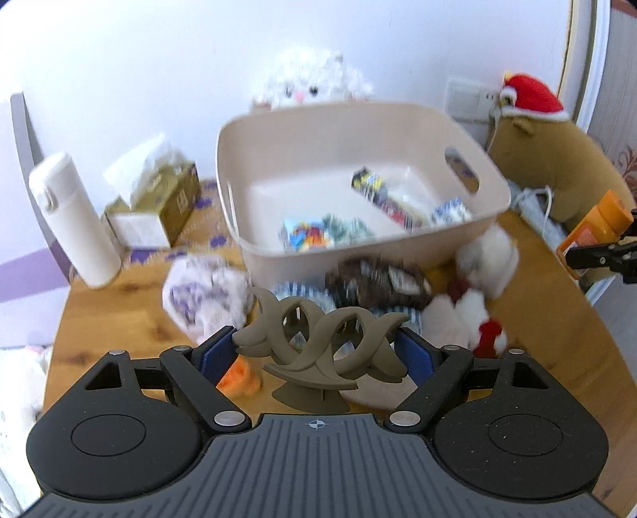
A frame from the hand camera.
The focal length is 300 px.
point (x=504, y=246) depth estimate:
26.8 centimetres.
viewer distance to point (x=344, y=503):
3.9 centimetres.
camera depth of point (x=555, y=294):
30.4 centimetres.
